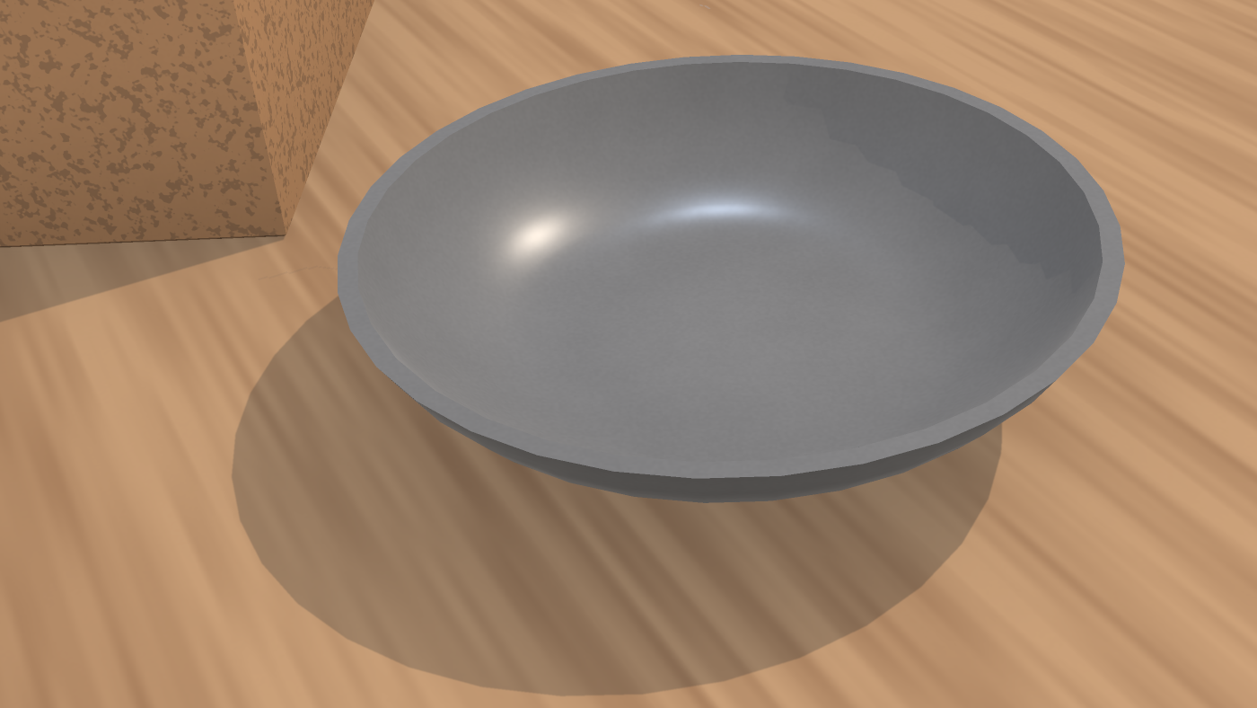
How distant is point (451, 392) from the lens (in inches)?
8.33

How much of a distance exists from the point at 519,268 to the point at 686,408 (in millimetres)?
45

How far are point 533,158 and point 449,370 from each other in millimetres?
55

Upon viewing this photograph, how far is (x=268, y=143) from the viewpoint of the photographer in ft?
0.868

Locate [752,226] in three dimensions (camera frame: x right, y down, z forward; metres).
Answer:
(0.022, -0.022, 0.260)

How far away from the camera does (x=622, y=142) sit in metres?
0.266

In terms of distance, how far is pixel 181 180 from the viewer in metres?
0.268

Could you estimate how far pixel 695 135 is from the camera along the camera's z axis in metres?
0.268

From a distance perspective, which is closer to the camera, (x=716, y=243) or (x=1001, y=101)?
(x=716, y=243)

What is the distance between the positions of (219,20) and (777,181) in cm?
10.0

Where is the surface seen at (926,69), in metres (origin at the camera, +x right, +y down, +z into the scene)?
(0.063, -0.060, 0.316)

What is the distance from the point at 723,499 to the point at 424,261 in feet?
0.247

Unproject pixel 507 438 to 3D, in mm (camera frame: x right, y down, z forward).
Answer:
(-15, 10, 185)

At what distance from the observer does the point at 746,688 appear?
0.183 metres

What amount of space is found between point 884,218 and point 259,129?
11.0 cm

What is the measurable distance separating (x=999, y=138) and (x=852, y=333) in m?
0.042

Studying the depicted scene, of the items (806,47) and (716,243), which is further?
(806,47)

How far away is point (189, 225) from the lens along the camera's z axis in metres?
0.274

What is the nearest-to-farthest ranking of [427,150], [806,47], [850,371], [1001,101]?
[850,371]
[427,150]
[1001,101]
[806,47]

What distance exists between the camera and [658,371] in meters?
0.229

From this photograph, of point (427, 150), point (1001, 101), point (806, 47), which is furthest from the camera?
point (806, 47)

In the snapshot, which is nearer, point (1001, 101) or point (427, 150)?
point (427, 150)

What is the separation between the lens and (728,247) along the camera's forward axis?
0.257 m
